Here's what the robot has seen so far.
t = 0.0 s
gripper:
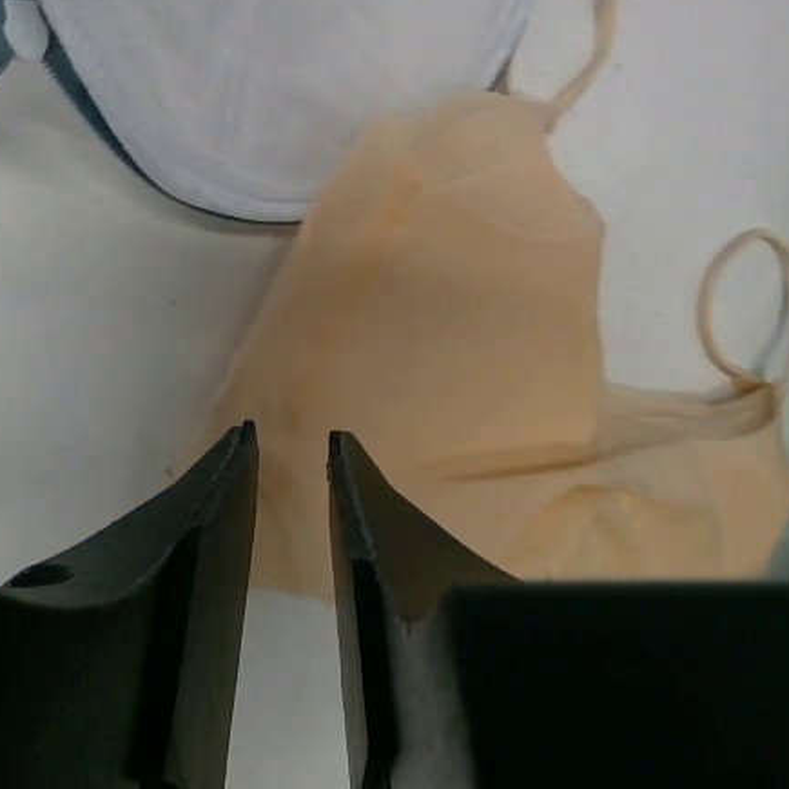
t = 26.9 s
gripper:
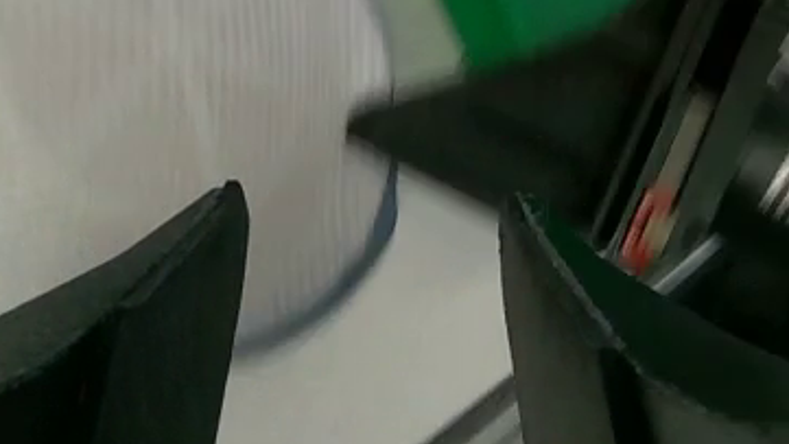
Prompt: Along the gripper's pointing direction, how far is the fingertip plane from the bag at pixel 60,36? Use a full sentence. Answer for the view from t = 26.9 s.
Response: Moving straight along its axis, the tool tip reaches the level of the bag at pixel 60,36 after 5.5 cm.

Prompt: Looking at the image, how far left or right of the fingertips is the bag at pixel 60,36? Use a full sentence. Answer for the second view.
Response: With respect to the gripper tips, the lateral displacement of the bag at pixel 60,36 is 7.4 cm to the left.

